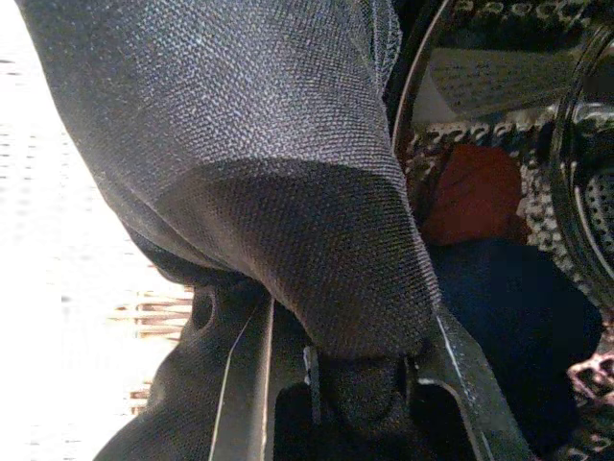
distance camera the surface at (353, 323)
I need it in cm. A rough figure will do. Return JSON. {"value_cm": 7}
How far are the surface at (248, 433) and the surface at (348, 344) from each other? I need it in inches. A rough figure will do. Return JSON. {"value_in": 1}
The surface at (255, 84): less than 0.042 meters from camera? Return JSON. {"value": false}
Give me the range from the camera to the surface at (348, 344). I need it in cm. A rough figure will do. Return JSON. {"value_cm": 7}
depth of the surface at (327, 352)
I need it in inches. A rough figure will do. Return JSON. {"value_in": 3}
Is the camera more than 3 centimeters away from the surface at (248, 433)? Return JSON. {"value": true}
